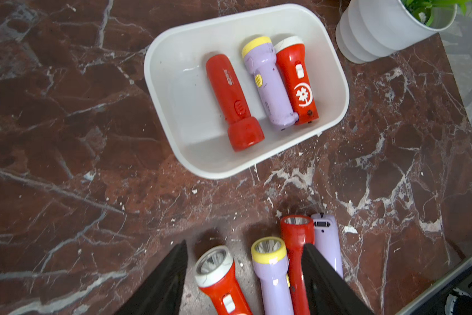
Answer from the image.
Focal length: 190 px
To put the white storage box at pixel (179, 52) where the white emblem at pixel (303, 94) is, should it go right or left in the photo?
right

Is the white storage box at pixel (179, 52) on the right-hand or left-hand side of the lilac flashlight at pixel (259, 54) in this picture?
left

In terms of width, is the white storage box at pixel (179, 52) smaller than 9cm? (Y/N)
N.

If someone slid the outermost red flashlight at pixel (246, 134) over to the white storage box at pixel (179, 52), would it travel up or down in the frame?
up

